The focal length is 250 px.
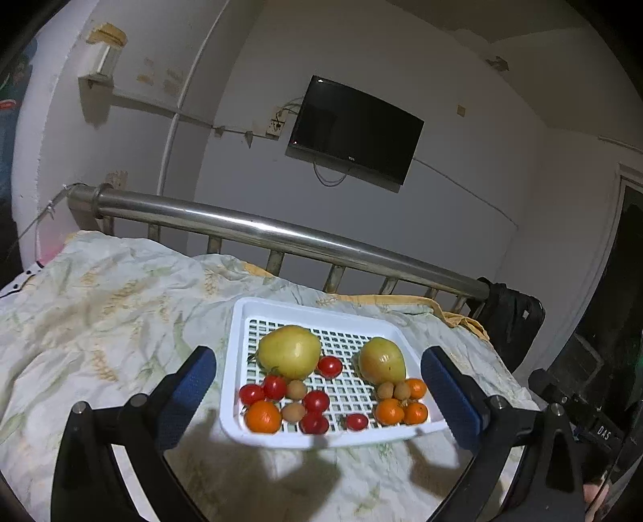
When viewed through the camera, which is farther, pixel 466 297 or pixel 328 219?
pixel 328 219

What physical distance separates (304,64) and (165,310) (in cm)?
151.6

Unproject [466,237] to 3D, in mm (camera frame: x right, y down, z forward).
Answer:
(1211, -316, 1729)

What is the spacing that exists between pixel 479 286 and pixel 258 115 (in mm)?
1403

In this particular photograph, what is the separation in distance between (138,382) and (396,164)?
61.62 inches

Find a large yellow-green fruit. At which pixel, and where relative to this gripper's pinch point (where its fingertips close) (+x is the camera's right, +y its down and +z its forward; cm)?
[289,351], offset (-3.2, 5.3, 14.8)

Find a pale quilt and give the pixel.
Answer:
(100, 304)

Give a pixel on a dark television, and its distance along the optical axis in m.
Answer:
(356, 133), 1.244 m

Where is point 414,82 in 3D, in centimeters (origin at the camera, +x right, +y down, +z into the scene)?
(64.3, -128.7, 115.9)

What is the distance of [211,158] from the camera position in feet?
4.196

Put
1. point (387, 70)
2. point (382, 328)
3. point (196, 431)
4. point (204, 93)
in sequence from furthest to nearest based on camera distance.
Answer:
1. point (387, 70)
2. point (204, 93)
3. point (382, 328)
4. point (196, 431)

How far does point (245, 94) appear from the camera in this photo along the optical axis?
111.7 centimetres

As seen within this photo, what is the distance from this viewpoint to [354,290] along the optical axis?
174.6cm

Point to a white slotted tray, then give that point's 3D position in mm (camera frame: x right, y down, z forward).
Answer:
[237,361], at (-97, 104, 279)

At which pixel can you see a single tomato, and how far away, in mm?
(330,366), 325 mm

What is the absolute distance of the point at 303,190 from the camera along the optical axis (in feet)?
4.779

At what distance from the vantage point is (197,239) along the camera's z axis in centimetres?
145.2

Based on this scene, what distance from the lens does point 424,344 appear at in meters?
0.476

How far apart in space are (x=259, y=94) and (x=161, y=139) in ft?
2.433

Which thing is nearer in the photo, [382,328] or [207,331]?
[207,331]

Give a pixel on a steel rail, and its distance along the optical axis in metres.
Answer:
[281,237], 0.483 metres

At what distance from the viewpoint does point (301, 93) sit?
116.3cm

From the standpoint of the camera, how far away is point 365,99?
114.1 cm
